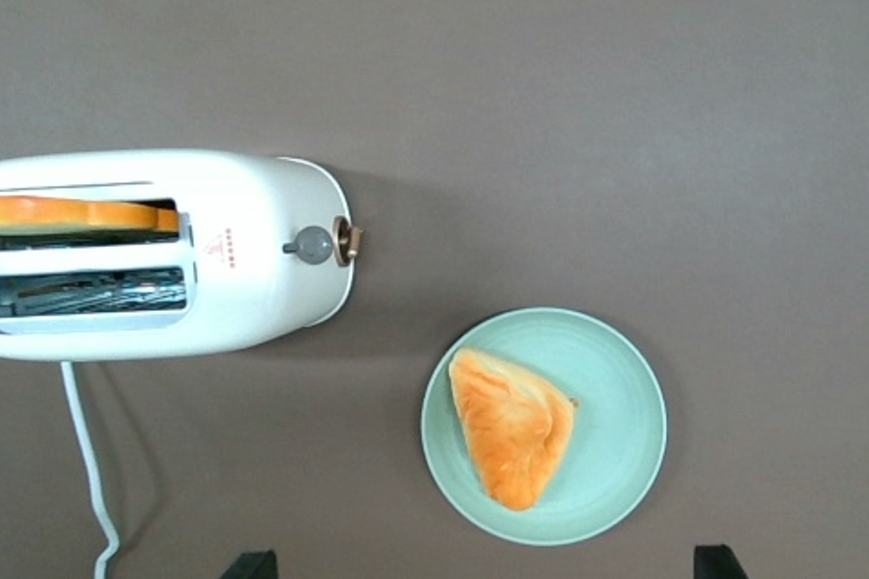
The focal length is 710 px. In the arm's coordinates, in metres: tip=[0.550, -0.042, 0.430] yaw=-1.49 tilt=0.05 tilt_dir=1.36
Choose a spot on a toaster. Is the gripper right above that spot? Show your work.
Toaster: pixel (256, 265)
Where the gripper would land: (553, 305)
Offset right in the picture ≈ -0.173 m
Offset up in the picture ≈ 0.047 m
Picture right, in the arm's axes = (cos(yaw), sin(yaw)) = (cos(-1.49), sin(-1.49)) = (0.081, -0.997)
Picture up, in the arm's axes = (-sin(yaw), cos(yaw)) = (0.997, 0.081)
Move = offset right · picture right + offset up · picture up = -0.173 · (0.081, -0.997) + 0.047 · (0.997, 0.081) = (0.033, 0.176) m
Target = tip + move = (0.550, -0.042) + (0.033, 0.176) = (0.583, 0.134) m
Length of the move = √(0.033² + 0.176²) = 0.179 m
Lined up (within 0.02 m)? 0.179 ≥ 0.02, so no
